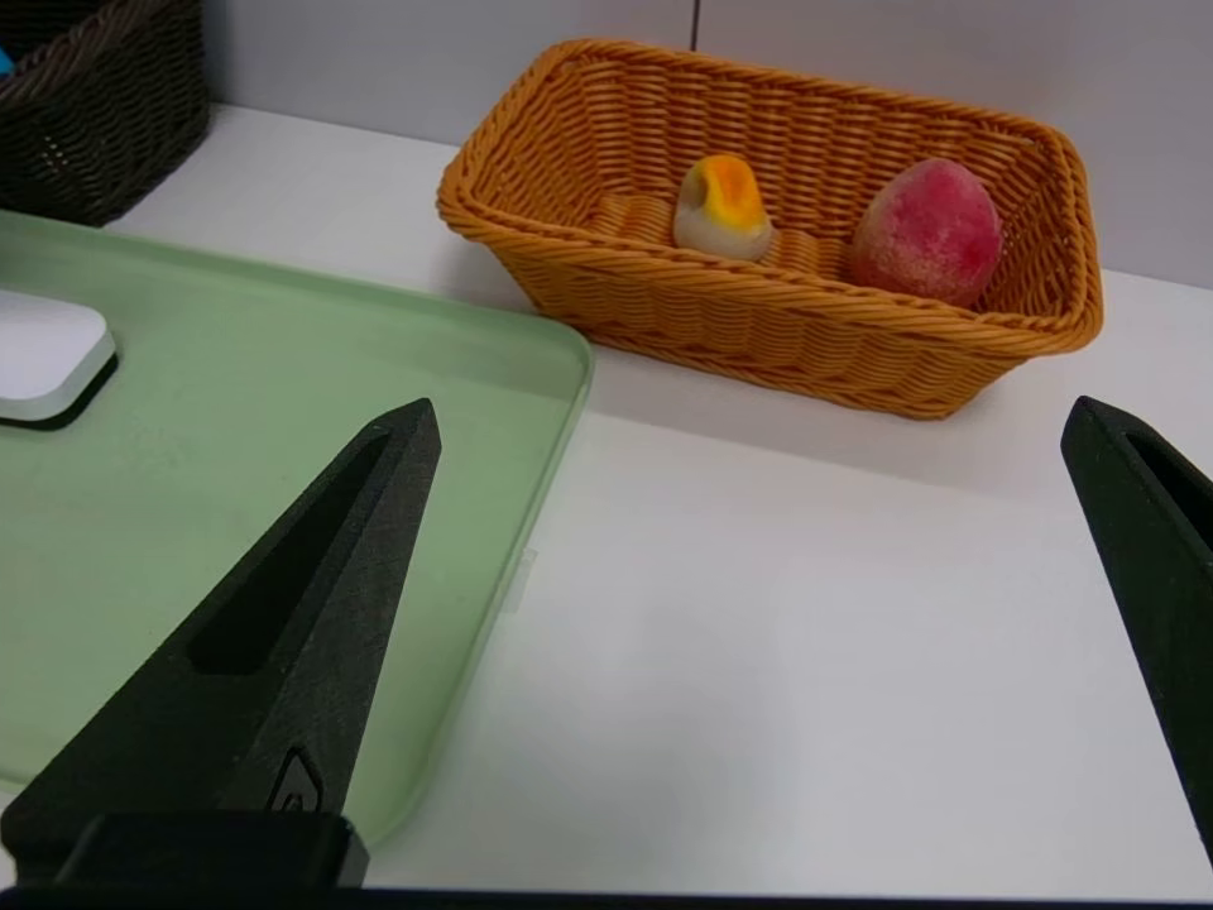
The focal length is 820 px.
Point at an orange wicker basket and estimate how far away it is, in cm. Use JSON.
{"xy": [561, 178], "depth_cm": 46.2}
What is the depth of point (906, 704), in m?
0.313
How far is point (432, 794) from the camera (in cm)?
28.0
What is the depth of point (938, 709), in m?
0.313
